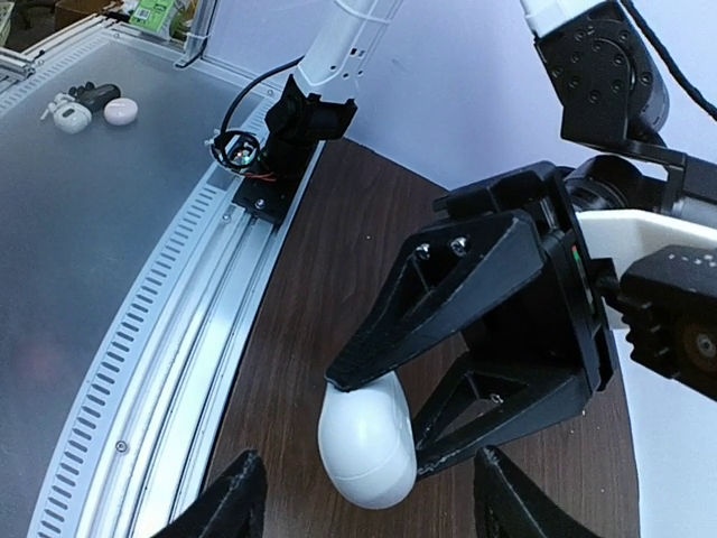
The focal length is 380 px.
Relative to the camera, the case seen at [364, 443] sits at a depth of 9.4 cm.
The camera depth at the surface at [447, 409] is 14.8 cm.
The estimated depth of the surface at [398, 363] from the camera is 10.7 cm.
